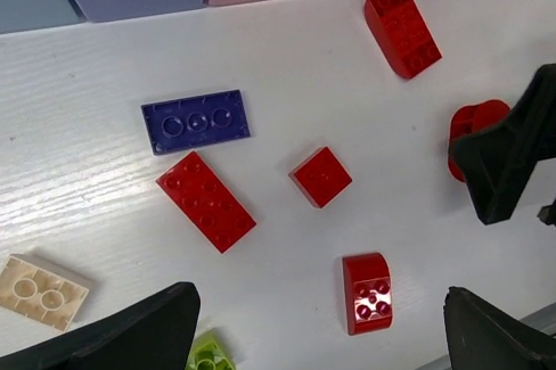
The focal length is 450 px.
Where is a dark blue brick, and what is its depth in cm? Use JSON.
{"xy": [203, 121], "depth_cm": 29.6}
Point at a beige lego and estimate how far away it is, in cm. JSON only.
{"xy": [33, 287], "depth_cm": 26.6}
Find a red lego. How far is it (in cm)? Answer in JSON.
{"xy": [190, 183], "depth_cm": 28.9}
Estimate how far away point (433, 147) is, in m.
0.361
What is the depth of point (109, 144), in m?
0.286
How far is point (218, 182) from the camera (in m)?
0.294
